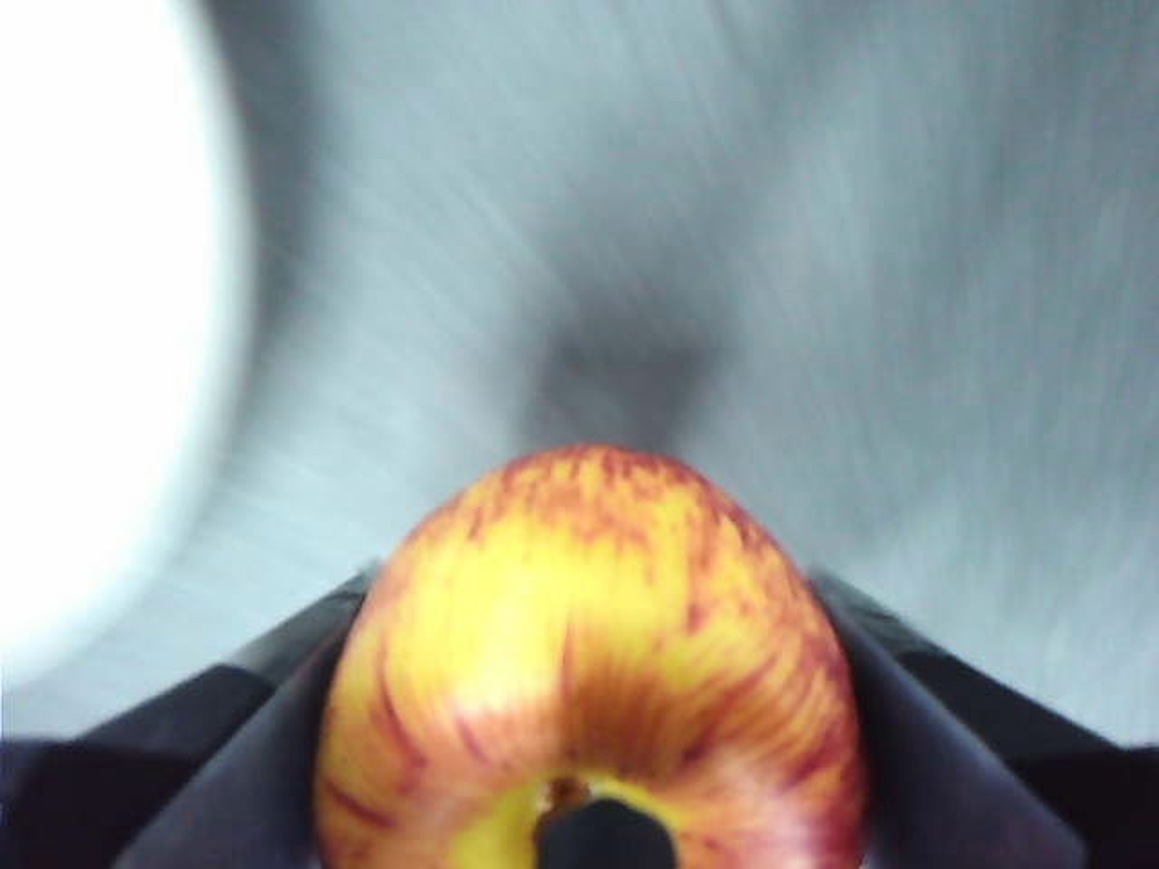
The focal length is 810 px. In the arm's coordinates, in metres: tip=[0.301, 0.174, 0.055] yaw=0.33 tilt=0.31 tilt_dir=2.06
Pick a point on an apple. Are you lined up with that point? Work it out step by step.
Apple: pixel (589, 681)
Where the gripper would land: (593, 589)
Error right in the picture ≈ 0.003 m
Error up in the picture ≈ 0.004 m
Picture right, in the arm's axes = (cos(yaw), sin(yaw)) = (cos(0.33), sin(0.33)) = (0.946, 0.324)
Picture up, in the arm's axes = (-sin(yaw), cos(yaw)) = (-0.324, 0.946)
Move = error right × picture right + error up × picture up = 0.003 × (0.946, 0.324) + 0.004 × (-0.324, 0.946) = (0.002, 0.005) m
Goal = tip + move = (0.301, 0.174) + (0.002, 0.005) = (0.303, 0.179) m
Length of the move = √(0.002² + 0.005²) = 0.005 m
Lined up (within 0.02 m)? 0.005 < 0.02, so yes
